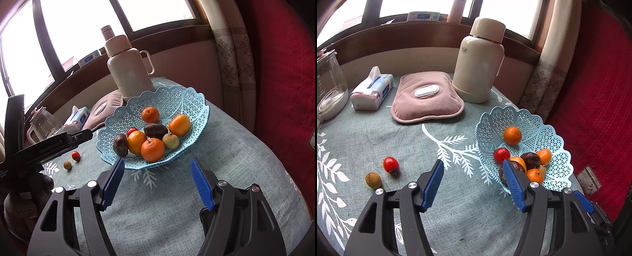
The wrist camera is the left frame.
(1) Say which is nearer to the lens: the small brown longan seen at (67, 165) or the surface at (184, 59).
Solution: the small brown longan seen at (67, 165)
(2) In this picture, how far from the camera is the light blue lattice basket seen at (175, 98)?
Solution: about 10.6 in
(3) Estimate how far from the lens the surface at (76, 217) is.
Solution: about 5.8 in
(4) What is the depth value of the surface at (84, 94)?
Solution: about 22.1 in
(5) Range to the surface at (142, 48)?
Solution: about 21.2 in
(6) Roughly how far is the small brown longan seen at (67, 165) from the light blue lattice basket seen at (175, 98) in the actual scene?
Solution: about 13.1 in
